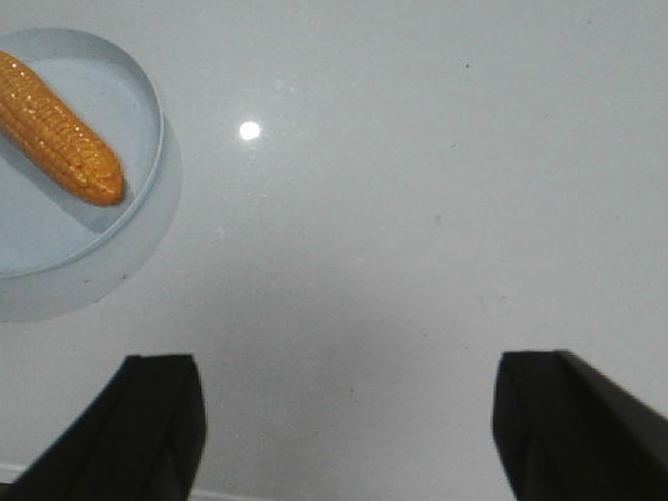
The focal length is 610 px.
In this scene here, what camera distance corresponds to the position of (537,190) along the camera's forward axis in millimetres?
392

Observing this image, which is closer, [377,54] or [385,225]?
[385,225]

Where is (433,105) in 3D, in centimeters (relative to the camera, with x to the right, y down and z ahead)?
(6.8, -9.9, 41.7)

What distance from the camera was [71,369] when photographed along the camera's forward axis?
36.8 cm

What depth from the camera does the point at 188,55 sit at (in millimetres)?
442

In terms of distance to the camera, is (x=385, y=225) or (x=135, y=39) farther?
(x=135, y=39)

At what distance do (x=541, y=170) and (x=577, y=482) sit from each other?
0.34 meters

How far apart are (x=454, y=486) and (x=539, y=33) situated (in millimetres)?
307

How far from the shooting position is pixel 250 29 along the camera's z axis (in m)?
0.45

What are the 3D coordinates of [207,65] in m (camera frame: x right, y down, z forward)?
(-0.091, -0.132, 0.438)

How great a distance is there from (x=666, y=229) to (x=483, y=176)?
11.3 centimetres

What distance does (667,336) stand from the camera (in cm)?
35.7

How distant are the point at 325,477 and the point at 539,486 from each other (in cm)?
26.8

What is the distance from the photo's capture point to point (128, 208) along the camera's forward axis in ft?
1.32

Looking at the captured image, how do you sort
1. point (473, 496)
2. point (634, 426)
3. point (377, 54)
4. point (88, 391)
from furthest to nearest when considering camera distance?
point (377, 54) > point (88, 391) > point (473, 496) > point (634, 426)

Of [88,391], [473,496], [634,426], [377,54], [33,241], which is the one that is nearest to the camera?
[634,426]

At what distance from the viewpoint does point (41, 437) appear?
1.164ft

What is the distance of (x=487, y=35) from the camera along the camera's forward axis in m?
0.43

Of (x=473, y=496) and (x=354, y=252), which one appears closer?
(x=473, y=496)

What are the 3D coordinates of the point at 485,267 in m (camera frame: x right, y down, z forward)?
(0.093, 0.011, 0.376)

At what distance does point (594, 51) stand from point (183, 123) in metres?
0.29

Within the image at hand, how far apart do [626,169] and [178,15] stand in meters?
0.33

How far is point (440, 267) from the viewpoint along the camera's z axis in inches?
14.84
